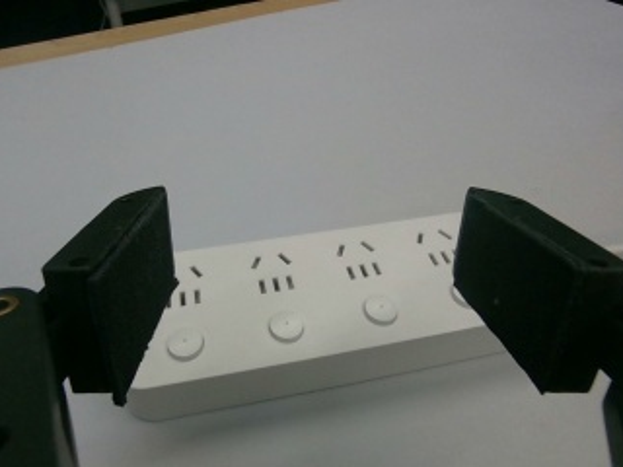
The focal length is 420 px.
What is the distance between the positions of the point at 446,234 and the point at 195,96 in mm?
266

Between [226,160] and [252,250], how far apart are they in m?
0.12

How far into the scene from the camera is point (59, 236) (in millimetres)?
250

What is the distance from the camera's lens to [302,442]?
17.7cm

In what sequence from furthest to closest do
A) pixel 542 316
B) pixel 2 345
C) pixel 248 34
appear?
pixel 248 34 → pixel 542 316 → pixel 2 345

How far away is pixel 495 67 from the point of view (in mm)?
448

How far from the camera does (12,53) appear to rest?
451 mm

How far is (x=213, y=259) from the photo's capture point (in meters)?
0.20

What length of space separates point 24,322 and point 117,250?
2.0 cm

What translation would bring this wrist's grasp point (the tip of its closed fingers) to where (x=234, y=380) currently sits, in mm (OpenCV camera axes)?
(-29, 64, 61)

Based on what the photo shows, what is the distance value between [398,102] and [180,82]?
0.20m

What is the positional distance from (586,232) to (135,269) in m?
0.28

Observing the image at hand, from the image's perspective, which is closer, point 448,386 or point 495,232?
point 495,232

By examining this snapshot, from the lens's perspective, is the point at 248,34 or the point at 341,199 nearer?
the point at 341,199

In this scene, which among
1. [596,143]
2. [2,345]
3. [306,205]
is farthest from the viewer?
[596,143]

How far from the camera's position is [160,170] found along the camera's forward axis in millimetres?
300

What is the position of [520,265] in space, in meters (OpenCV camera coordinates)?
(0.043, 0.007, 0.089)

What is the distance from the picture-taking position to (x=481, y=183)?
30.6 centimetres

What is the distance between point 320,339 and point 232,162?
0.579 ft

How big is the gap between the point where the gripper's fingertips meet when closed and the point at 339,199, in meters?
0.18

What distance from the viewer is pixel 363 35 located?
49.8cm

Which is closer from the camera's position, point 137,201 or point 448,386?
point 137,201

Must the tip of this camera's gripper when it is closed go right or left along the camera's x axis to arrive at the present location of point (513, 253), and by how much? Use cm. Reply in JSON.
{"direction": "right", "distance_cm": 4.4}

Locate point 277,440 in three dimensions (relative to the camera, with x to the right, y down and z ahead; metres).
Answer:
(-0.015, 0.087, 0.176)

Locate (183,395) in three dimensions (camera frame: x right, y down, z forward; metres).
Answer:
(-0.052, 0.066, 0.167)

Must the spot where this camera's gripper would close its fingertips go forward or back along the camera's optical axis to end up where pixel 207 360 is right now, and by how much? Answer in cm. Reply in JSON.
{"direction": "forward", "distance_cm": 5.9}

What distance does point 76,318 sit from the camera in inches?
2.81
